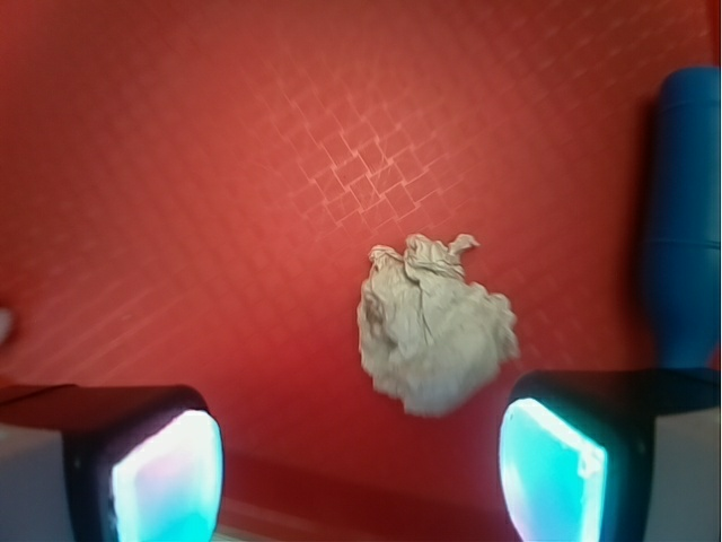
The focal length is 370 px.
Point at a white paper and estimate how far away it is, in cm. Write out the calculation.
Position in the image: (436, 325)
Endpoints: (430, 240), (444, 414)
Apparent size = √((444 - 430)² + (414 - 240)²) = 175 px
Real size ≈ 5.0 cm
Depth = focal length × real size / apparent size = 370 × 5.0 / 175 = 10.6 cm
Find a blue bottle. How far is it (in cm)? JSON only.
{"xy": [681, 215], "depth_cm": 9.9}
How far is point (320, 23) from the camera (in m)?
0.123
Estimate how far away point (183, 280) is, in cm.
12.9
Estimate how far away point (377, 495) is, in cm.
12.9
